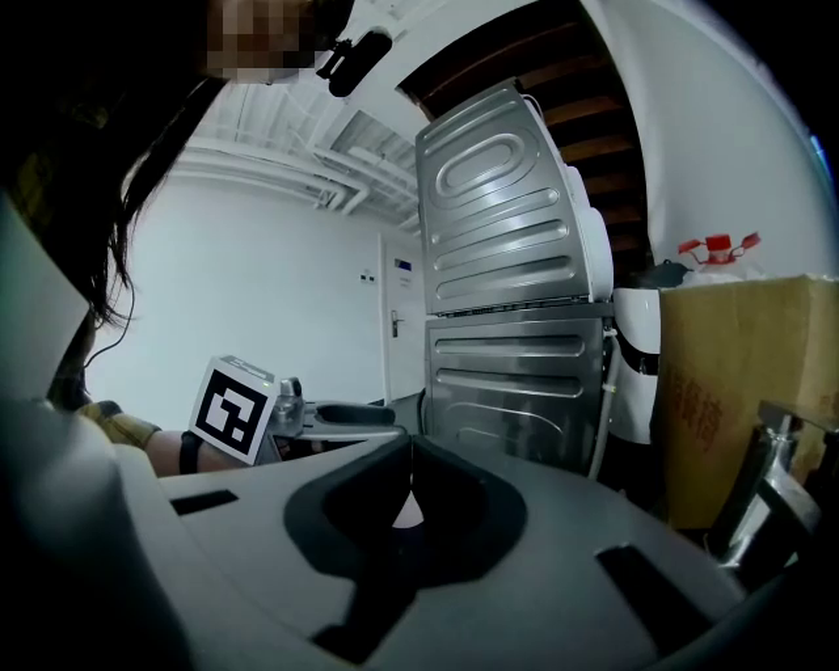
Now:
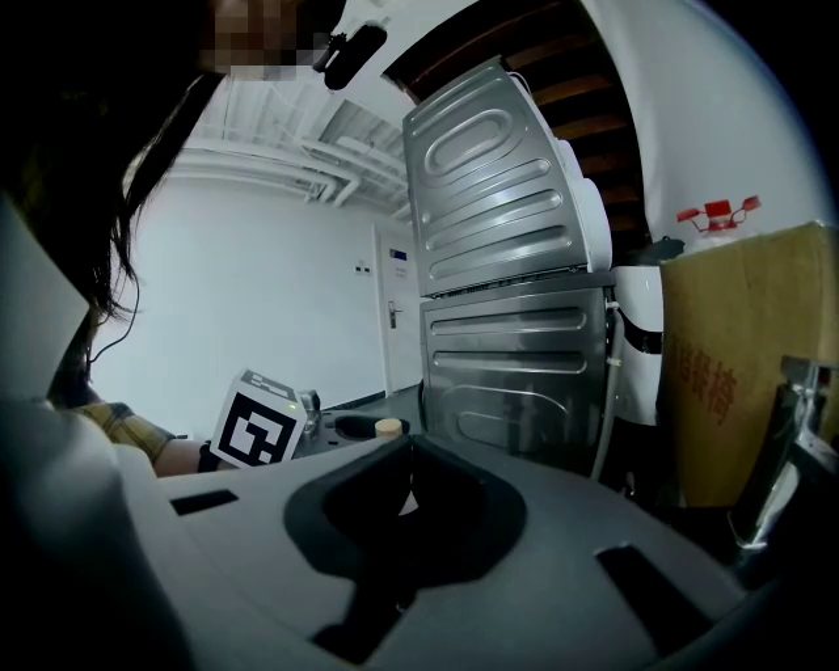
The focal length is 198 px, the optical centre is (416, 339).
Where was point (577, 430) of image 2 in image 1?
[572, 447]
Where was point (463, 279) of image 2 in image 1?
[469, 301]
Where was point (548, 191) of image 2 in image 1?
[555, 222]
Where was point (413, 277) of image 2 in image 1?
[418, 290]
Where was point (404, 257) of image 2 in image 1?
[409, 267]
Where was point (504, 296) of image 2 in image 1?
[507, 321]
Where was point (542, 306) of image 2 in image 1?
[543, 332]
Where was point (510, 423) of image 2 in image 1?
[508, 441]
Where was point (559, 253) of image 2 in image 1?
[562, 283]
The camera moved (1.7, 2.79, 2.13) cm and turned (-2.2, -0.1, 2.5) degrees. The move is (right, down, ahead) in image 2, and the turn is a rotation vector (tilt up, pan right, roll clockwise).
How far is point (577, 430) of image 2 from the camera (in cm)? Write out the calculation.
In image 1: (572, 447)
Lens distortion: too large to triangulate
Depth: about 34.0 cm
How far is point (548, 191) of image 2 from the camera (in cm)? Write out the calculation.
In image 1: (555, 222)
Lens distortion: too large to triangulate
Depth: about 32.7 cm
